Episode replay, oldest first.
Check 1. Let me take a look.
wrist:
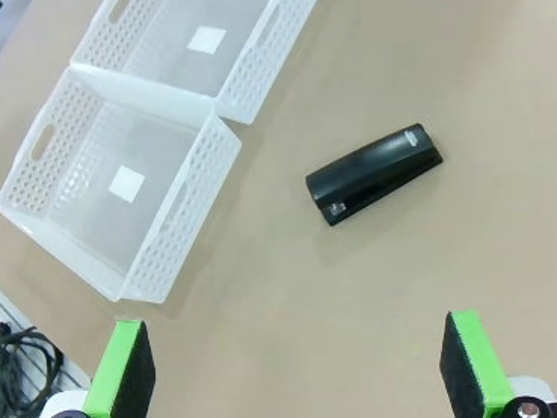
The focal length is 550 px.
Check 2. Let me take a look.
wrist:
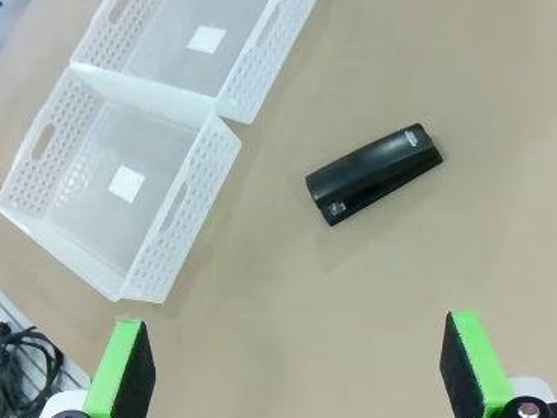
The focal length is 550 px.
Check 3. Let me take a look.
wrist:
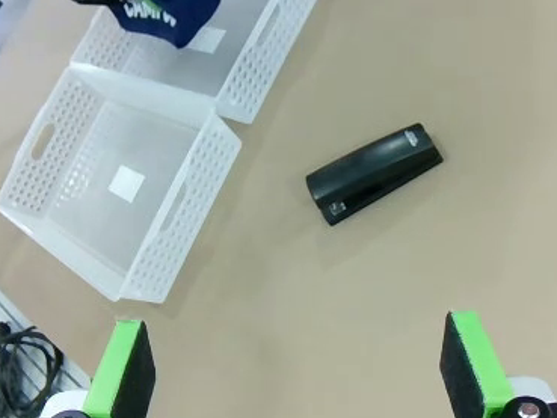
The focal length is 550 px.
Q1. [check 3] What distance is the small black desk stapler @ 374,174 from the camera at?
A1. about 45.7 cm

